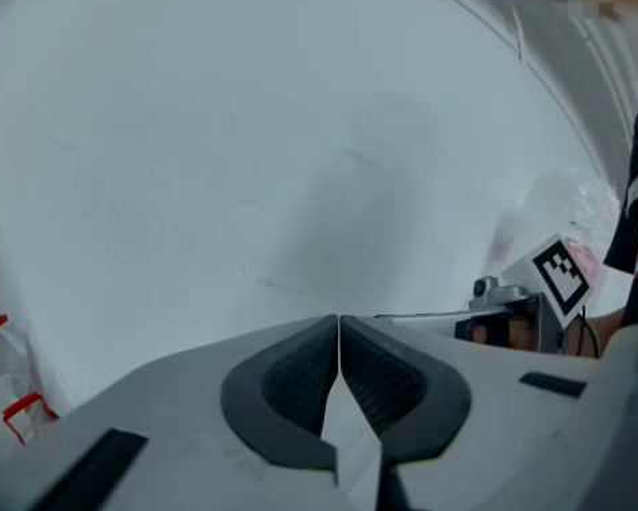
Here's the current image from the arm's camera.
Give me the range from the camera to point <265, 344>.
Estimated at 8.4 centimeters.

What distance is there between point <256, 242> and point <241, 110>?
27.4 centimeters

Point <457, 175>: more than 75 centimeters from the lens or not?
No.

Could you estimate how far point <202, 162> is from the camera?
Estimated at 34.2 centimeters.

